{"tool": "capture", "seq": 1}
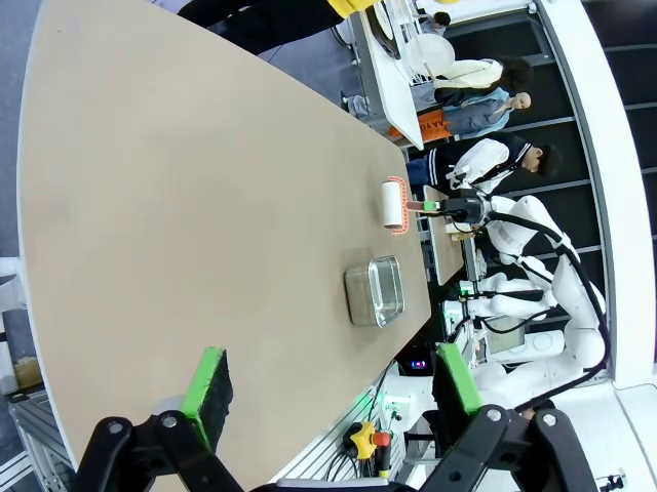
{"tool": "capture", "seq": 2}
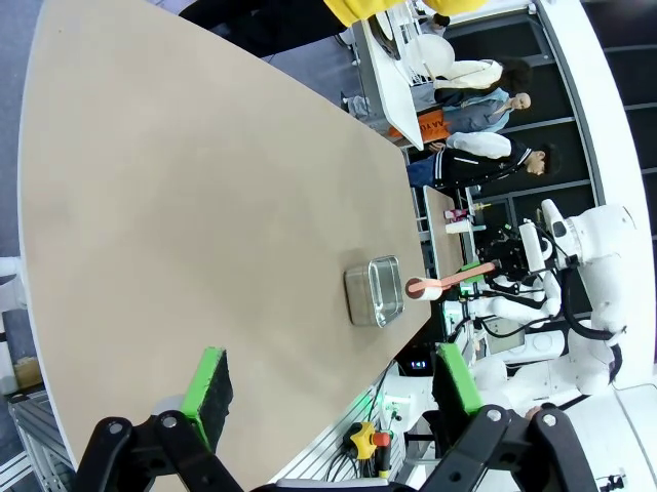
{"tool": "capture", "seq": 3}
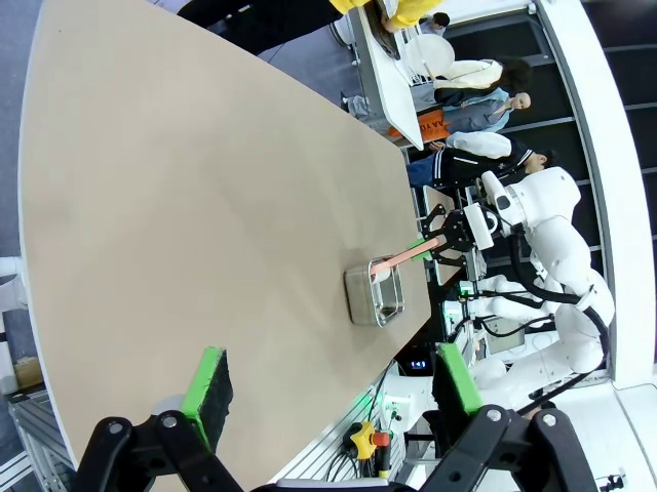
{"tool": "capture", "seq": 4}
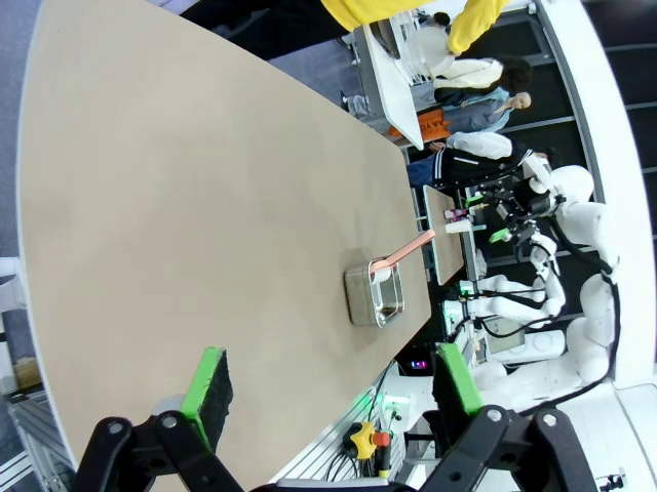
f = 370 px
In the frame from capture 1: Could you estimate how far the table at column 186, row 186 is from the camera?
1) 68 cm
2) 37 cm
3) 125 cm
2)
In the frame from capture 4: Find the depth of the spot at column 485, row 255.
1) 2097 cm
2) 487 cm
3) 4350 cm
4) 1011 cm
2)
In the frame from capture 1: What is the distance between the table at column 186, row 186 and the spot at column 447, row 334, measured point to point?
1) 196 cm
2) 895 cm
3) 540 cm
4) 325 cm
1)
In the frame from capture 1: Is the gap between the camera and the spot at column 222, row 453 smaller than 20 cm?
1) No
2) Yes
1)
